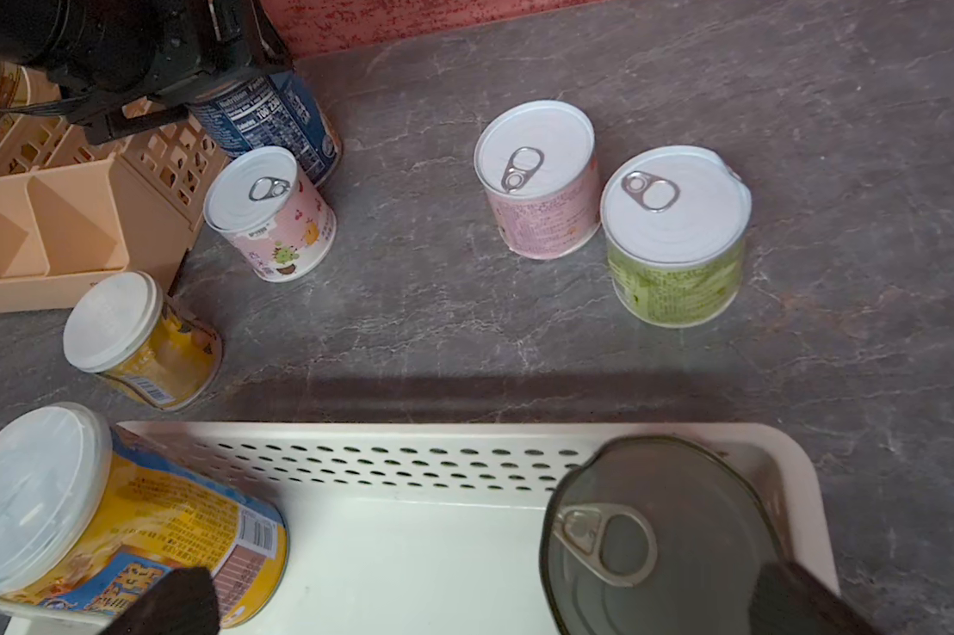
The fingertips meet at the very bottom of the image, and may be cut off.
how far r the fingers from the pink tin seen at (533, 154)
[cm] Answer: 29.0
